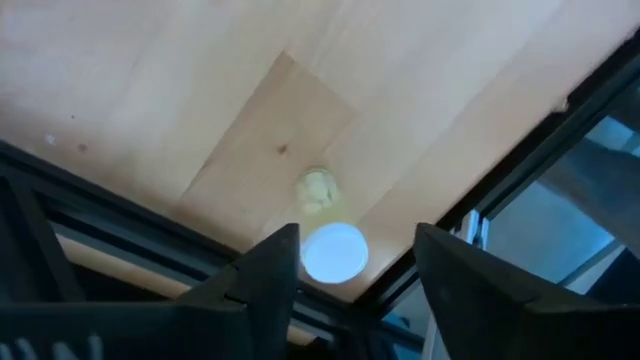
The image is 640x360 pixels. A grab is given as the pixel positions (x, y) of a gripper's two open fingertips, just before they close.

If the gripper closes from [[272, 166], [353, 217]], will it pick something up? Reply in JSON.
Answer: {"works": true}

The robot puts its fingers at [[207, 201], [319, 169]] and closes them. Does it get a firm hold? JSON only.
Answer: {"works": false, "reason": "finger_hits_object"}

